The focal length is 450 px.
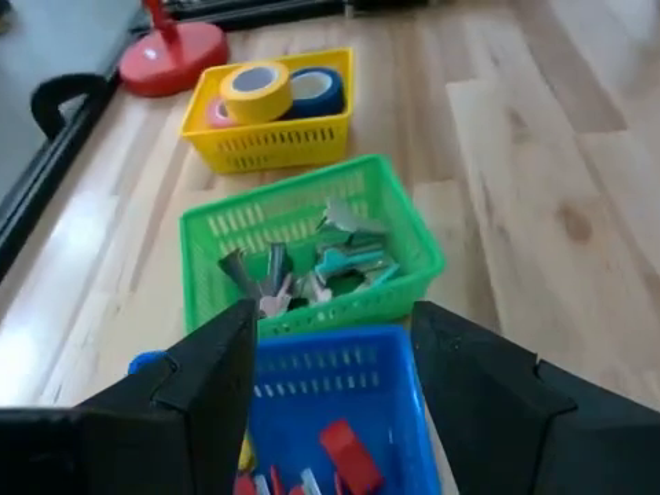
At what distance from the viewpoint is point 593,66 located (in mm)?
447

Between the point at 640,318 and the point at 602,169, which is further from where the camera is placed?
the point at 602,169

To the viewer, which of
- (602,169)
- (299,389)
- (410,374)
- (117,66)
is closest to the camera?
(410,374)

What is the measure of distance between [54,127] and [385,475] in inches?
21.57

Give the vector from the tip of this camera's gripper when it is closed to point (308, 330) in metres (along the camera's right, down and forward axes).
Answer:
(-0.015, 0.029, 0.155)

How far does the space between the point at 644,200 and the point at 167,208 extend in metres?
0.384

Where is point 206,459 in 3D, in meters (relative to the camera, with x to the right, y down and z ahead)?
(-0.019, 0.032, 0.066)

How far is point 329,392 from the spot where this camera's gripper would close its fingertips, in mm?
173

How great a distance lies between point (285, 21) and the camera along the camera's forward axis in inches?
24.54

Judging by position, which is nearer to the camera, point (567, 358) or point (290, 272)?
point (567, 358)

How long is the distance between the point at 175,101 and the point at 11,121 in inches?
97.53

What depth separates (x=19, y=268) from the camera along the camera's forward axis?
38.5cm

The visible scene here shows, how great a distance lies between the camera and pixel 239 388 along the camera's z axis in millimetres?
84

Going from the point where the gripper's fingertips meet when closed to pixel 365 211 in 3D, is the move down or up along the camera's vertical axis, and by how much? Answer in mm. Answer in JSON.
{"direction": "up", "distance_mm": 48}

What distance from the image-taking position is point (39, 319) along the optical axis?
1.130 feet

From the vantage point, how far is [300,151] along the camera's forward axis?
1.285 feet

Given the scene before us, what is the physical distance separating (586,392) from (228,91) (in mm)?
366

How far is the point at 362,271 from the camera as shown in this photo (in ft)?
1.015

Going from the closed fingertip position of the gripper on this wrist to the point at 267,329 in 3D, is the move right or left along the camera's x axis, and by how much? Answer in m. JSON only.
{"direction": "left", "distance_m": 0.038}

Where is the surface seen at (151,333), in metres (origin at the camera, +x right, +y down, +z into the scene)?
(-0.132, 0.064, 0.320)

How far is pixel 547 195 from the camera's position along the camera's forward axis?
0.350 m

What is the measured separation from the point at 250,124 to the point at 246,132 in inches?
0.40

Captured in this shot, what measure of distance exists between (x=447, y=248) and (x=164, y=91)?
0.405 meters

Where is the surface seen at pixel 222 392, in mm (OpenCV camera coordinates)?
(-18, 24, 73)

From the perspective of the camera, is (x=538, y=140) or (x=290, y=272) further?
(x=538, y=140)

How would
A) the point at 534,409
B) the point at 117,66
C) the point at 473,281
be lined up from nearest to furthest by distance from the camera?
the point at 534,409, the point at 473,281, the point at 117,66

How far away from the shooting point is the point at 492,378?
0.072 m
